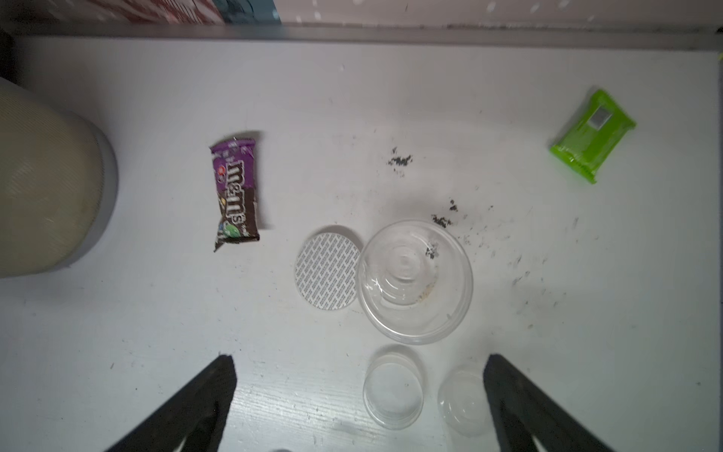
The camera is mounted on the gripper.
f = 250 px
What lateral offset do the fingertips have to make up to be aligned with the wide jar at pixel column 414, row 281?
Options: 6.1 centimeters to the right | 6.1 centimeters to the left
-> 6.1 centimeters to the right
What lateral offset do the fingertips have to make up to be aligned with the green packet at pixel column 592, row 135?
Options: 24.6 centimeters to the left | 24.6 centimeters to the right
-> 24.6 centimeters to the right
In the wrist-mounted camera's picture, how far above or below the tool's aim does the green packet at pixel column 592, row 135 appear?
Options: 4.5 centimeters down | 4.5 centimeters up
-> 4.5 centimeters up
Give the depth of the green packet at pixel column 592, row 135 relative to the camera.
Options: 27.0 centimeters | 13.5 centimeters
-> 27.0 centimeters
How far is the wide jar at pixel column 414, row 281 beyond where the jaws currently end, along the gripper axis?
Options: 31.9 centimeters | 59.8 centimeters | 9.1 centimeters | 17.0 centimeters
-> 17.0 centimeters
